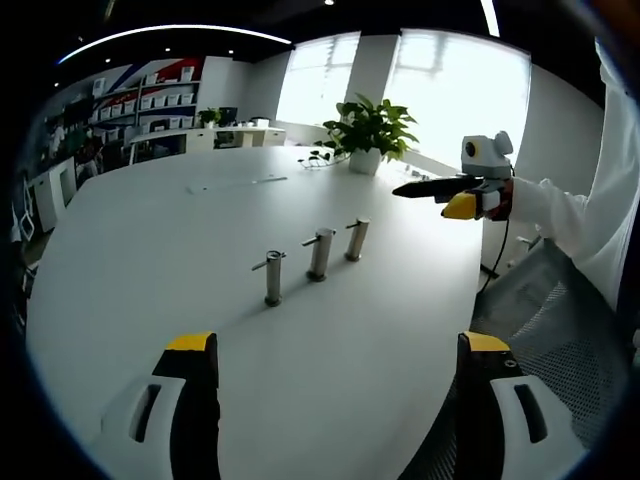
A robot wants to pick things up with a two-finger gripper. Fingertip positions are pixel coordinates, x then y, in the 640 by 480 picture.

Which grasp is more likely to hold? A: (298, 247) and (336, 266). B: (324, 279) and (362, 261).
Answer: A

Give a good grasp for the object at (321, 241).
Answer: [[293, 261], [335, 248]]

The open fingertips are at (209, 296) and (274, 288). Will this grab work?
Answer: No

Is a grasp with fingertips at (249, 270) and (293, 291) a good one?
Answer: Yes

